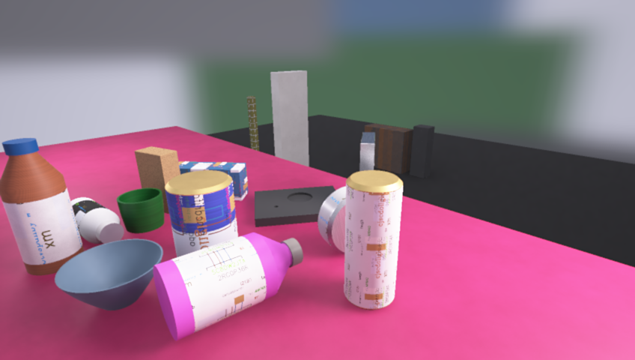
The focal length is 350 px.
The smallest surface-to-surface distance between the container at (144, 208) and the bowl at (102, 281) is 10.0 cm.
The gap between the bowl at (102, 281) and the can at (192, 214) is 1.7 cm.
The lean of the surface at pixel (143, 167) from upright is 0°.
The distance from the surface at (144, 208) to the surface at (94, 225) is 6.4 cm.
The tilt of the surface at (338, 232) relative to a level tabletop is 90°.
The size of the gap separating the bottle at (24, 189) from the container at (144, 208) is 5.8 cm.
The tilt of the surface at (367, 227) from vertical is 0°.
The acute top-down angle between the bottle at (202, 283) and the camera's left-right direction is 37°.
